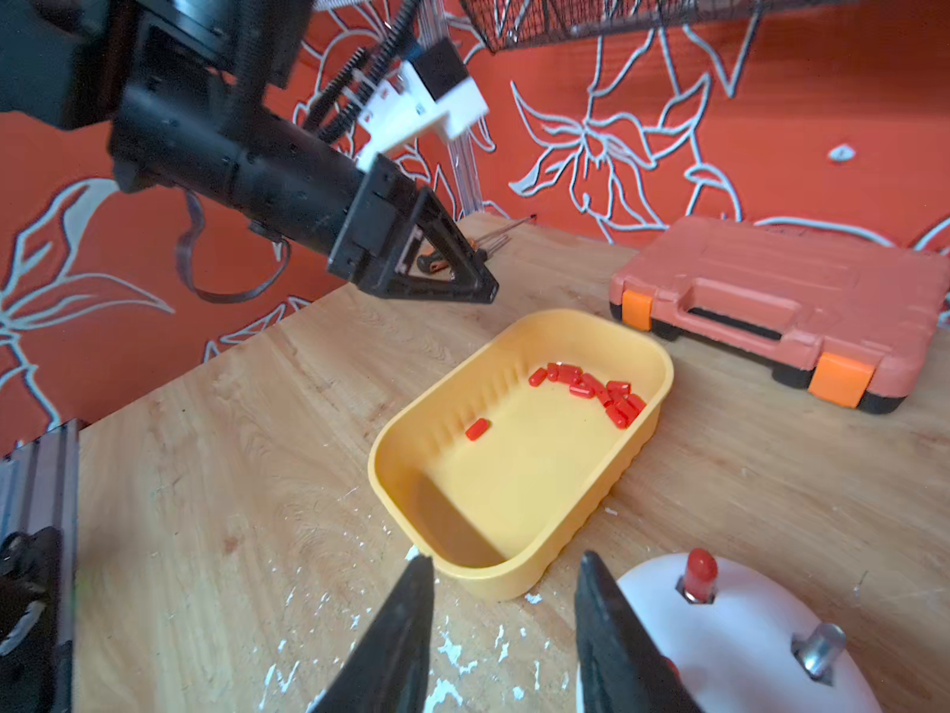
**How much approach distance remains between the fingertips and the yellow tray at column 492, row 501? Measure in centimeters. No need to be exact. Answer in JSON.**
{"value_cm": 19}

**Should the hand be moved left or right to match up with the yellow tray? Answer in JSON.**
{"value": "left"}

